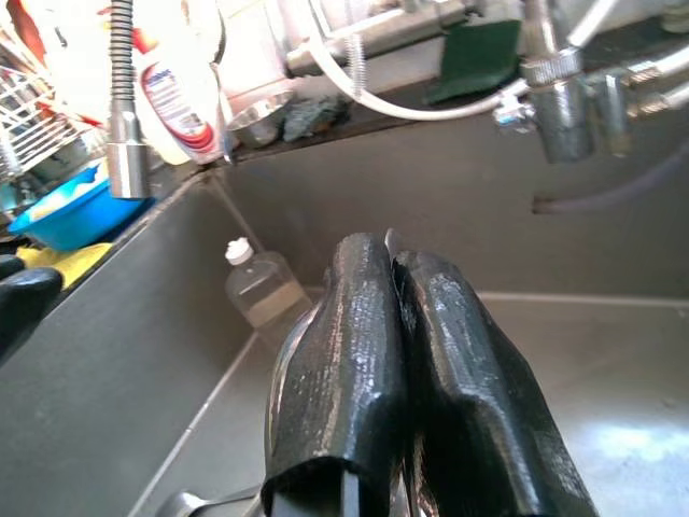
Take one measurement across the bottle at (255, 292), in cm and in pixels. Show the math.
True span ~ 7.8 cm
Endpoints: (237, 308), (288, 267)
Apparent span = sqrt((288 - 237)**2 + (308 - 267)**2) = 65 px
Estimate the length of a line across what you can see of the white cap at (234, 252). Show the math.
True span ~ 3.0 cm
Endpoints: (226, 257), (250, 245)
Apparent span = sqrt((250 - 226)**2 + (257 - 245)**2) = 27 px
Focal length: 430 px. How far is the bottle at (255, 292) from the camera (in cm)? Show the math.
Depth = focal length * true span / apparent span = 430 * 7.8 / 65 = 51.6 cm
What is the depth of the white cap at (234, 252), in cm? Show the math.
Depth = focal length * true span / apparent span = 430 * 3.0 / 27 = 47.8 cm
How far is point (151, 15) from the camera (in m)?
0.47
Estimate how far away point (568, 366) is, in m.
0.39
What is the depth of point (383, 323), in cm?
6.3
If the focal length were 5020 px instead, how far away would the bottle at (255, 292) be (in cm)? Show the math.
Depth = focal length * true span / apparent span = 5020 * 7.8 / 65 = 602.4 cm
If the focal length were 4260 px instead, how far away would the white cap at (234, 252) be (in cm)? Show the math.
Depth = focal length * true span / apparent span = 4260 * 3.0 / 27 = 473.3 cm
